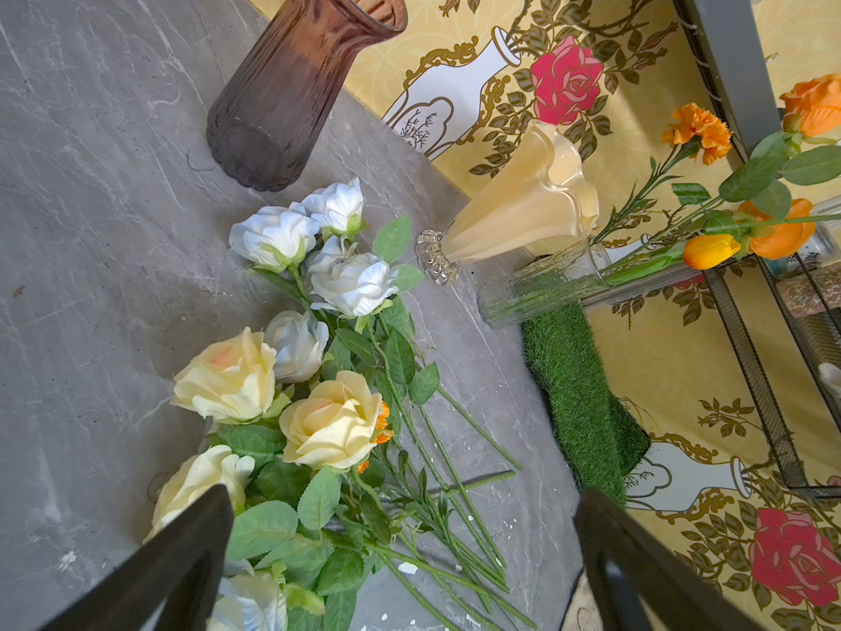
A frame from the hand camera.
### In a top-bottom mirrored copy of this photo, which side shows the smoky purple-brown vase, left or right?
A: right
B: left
B: left

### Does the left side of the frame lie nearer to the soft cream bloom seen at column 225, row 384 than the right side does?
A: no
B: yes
B: yes

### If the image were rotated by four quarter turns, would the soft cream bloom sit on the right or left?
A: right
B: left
B: left

